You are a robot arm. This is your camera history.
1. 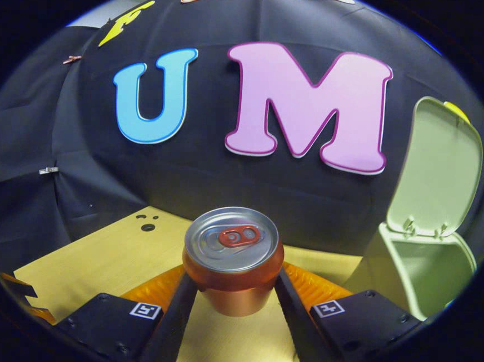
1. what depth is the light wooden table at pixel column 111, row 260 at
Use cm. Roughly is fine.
Roughly 37 cm.
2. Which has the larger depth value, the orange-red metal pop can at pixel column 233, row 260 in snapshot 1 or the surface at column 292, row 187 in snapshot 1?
The surface at column 292, row 187 in snapshot 1.
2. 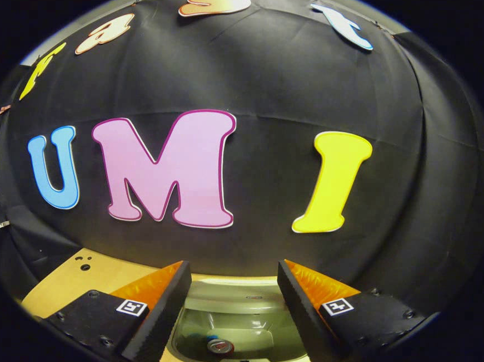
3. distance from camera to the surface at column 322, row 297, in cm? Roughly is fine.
Roughly 8 cm.
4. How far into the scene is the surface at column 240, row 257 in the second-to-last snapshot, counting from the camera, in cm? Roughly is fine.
Roughly 9 cm.
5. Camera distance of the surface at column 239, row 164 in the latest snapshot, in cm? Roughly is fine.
Roughly 36 cm.
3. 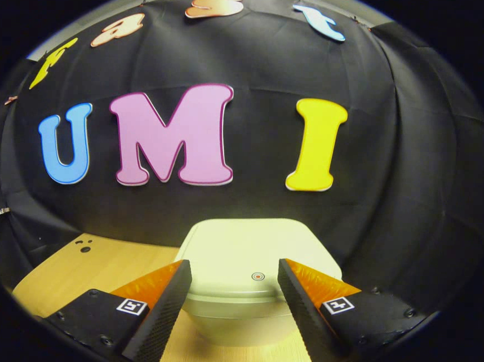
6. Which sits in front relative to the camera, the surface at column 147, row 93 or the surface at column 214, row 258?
The surface at column 214, row 258.
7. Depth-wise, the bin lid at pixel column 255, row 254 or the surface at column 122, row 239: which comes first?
The bin lid at pixel column 255, row 254.
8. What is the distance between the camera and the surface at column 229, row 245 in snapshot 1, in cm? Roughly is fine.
Roughly 10 cm.
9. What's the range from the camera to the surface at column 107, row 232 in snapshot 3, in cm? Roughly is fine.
Roughly 59 cm.
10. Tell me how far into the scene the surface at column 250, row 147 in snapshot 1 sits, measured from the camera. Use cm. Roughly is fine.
Roughly 39 cm.
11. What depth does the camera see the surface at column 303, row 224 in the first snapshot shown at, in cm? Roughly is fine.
Roughly 45 cm.
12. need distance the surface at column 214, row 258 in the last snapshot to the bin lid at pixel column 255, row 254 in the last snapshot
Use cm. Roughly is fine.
Roughly 5 cm.
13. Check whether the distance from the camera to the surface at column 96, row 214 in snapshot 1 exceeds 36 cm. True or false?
True.
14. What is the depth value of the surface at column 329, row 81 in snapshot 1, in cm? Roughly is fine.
Roughly 26 cm.
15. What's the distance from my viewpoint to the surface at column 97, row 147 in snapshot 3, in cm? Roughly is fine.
Roughly 41 cm.
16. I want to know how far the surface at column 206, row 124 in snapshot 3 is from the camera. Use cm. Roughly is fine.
Roughly 42 cm.
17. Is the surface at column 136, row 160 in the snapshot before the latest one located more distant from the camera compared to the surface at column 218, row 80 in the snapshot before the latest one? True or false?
True.
